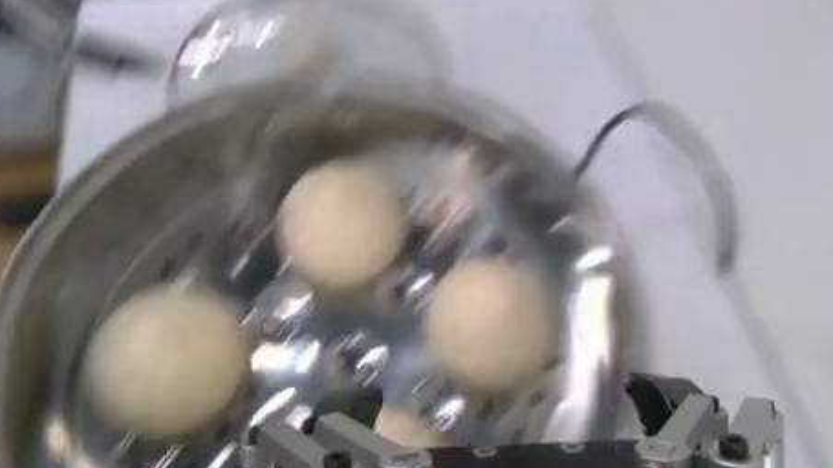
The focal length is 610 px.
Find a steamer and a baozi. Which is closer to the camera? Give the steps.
Steamer: at (11, 344), depth ≈ 26.4 cm
Baozi: at (343, 222), depth ≈ 34.4 cm
Comparison: 26.4 < 34.4
Closer to the camera: steamer
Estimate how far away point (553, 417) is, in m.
0.335
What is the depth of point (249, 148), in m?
0.371
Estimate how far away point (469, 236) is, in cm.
38.6
